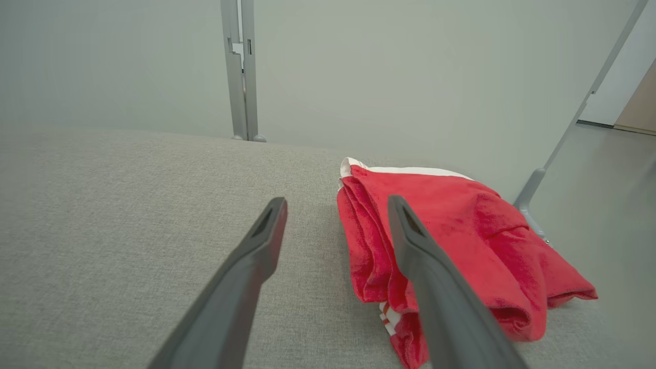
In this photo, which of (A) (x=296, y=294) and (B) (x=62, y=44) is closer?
(A) (x=296, y=294)

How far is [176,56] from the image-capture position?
2.135ft

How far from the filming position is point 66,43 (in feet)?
2.064

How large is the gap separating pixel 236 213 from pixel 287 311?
12.2cm

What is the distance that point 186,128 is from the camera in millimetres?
758

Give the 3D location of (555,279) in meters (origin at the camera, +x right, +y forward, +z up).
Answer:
(0.201, 0.215, -0.084)

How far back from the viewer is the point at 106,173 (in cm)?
30.6

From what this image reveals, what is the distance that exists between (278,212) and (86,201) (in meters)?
0.288

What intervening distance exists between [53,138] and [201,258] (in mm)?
385

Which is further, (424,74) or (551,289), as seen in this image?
(424,74)

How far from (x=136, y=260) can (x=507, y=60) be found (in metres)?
0.869

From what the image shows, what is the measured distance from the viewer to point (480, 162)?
821mm

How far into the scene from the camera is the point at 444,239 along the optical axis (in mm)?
186

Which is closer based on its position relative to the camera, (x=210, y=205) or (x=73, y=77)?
(x=210, y=205)

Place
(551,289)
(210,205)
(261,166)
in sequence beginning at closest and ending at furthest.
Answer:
(551,289), (210,205), (261,166)

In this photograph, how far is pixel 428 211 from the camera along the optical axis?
198 mm

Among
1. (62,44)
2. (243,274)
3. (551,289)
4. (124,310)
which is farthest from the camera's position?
(62,44)

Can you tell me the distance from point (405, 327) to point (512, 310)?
2.69 inches

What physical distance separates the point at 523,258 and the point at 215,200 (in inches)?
11.83

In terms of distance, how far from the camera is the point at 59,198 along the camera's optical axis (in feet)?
0.852

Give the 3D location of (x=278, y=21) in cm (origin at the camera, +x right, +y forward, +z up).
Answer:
(-12.2, 61.6, 40.3)

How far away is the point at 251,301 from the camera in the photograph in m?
0.072

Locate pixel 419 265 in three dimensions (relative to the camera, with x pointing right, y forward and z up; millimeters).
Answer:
(28, 78, -25)
